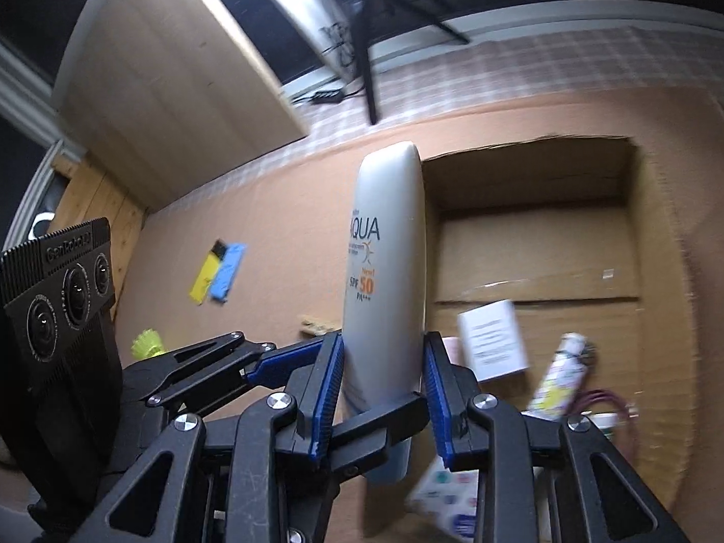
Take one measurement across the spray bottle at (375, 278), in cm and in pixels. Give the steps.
Actual size ≈ 2.9 cm
Edge pixels: (346, 277), (425, 280)
Size in pixels = √((425 - 346)² + (280 - 277)²) = 79 px
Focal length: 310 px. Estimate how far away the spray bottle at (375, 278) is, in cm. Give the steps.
Depth = focal length × actual size / size in pixels = 310 × 2.9 / 79 = 11.4 cm
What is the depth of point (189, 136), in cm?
44.7
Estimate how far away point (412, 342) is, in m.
0.11
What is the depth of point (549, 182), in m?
0.20
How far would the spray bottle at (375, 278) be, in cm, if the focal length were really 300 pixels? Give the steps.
Depth = focal length × actual size / size in pixels = 300 × 2.9 / 79 = 11.0 cm
